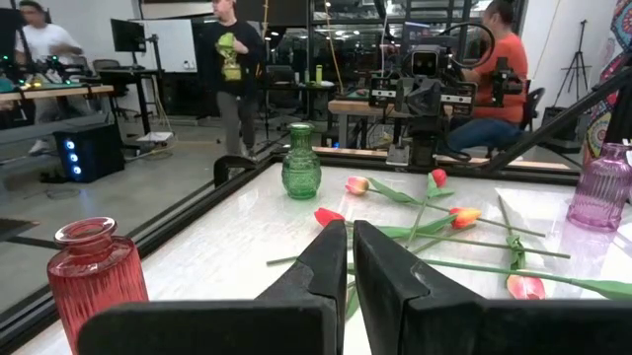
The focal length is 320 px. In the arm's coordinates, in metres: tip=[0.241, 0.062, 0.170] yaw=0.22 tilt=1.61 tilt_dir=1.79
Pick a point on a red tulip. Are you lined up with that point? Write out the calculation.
Red tulip: at (468, 215)
Going straight down, the gripper lands: below the image
Gap right in the image: about 0.215 m
Gap up in the image: about 0.337 m
Image right, in the arm's axes = (cos(yaw), sin(yaw)) = (cos(0.22), sin(0.22)) = (0.976, 0.218)
Image up, in the arm's axes = (-sin(yaw), cos(yaw)) = (-0.218, 0.976)
Move = gap right * image right + gap up * image up = 0.215 * (0.976, 0.218) + 0.337 * (-0.218, 0.976) = (0.136, 0.376) m
Goal = tip + move = (0.241, 0.062) + (0.136, 0.376) = (0.377, 0.438) m
Distance to move = sqrt(0.136^2 + 0.376^2) = 0.400 m
Lined up (within 0.02 m)? 0.400 >= 0.02, so no
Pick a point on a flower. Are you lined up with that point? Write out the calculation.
Flower: at (525, 287)
Going straight down, the gripper lands: below the image
Gap right in the image: about 0.200 m
Gap up in the image: about 0.172 m
Image right, in the arm's axes = (cos(yaw), sin(yaw)) = (cos(0.22), sin(0.22)) = (0.976, 0.218)
Image up, in the arm's axes = (-sin(yaw), cos(yaw)) = (-0.218, 0.976)
Move = gap right * image right + gap up * image up = 0.200 * (0.976, 0.218) + 0.172 * (-0.218, 0.976) = (0.158, 0.211) m
Goal = tip + move = (0.241, 0.062) + (0.158, 0.211) = (0.399, 0.273) m
Distance to move = sqrt(0.158^2 + 0.211^2) = 0.264 m
Lined up (within 0.02 m)? 0.264 >= 0.02, so no
